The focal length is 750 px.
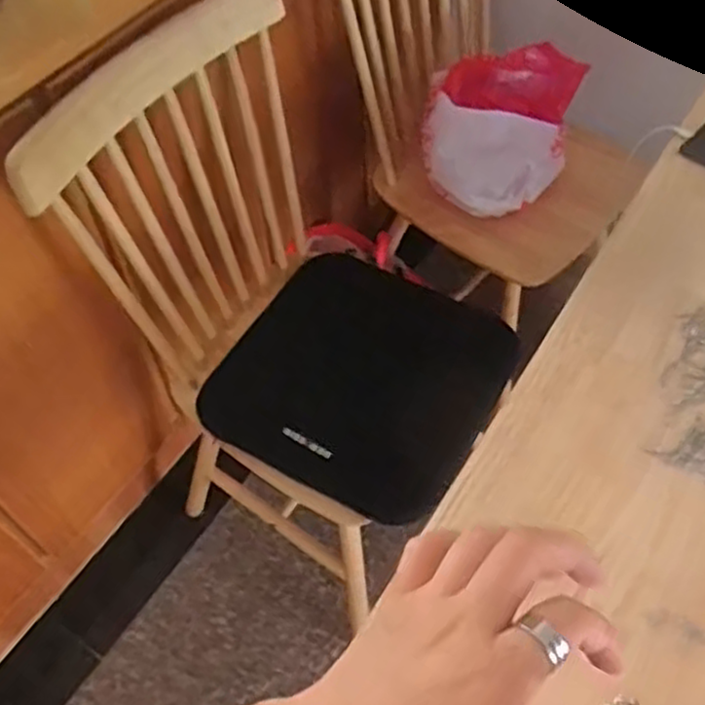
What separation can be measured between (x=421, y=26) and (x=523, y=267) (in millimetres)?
446

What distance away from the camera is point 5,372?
3.402 feet

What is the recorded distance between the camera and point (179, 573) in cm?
140.2

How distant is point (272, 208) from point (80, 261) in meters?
0.30

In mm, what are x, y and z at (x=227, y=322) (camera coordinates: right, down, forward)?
(-198, -47, 1188)

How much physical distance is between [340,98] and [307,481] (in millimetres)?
711

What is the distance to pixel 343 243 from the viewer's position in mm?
1553

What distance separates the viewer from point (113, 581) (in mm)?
1453

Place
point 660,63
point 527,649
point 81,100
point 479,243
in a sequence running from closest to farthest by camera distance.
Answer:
point 527,649
point 81,100
point 479,243
point 660,63

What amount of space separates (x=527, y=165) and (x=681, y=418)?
624 millimetres

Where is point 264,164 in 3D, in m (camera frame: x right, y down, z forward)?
(-0.131, -0.280, 1.117)

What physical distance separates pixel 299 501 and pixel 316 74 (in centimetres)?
73.9

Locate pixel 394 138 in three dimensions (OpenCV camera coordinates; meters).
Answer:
(0.075, -0.380, 1.336)

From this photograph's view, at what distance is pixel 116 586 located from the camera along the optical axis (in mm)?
1457

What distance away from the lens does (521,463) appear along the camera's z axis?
0.68 m

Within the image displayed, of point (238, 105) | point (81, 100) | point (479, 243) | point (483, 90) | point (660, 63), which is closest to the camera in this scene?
point (81, 100)

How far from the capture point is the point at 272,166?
3.729 feet

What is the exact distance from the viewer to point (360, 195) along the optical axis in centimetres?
161.7

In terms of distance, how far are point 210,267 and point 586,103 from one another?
1.00 m

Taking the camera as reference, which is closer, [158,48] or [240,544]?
[158,48]

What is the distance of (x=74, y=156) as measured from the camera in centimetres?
82.8

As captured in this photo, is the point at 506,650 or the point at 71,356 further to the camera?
the point at 71,356

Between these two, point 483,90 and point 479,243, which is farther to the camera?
point 479,243
